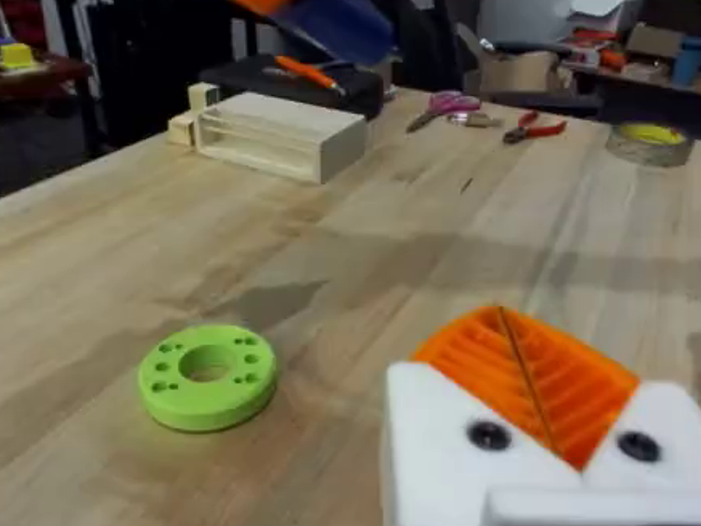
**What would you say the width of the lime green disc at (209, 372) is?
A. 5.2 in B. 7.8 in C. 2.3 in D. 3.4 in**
D

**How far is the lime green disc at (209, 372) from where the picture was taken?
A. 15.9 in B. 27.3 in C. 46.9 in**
A

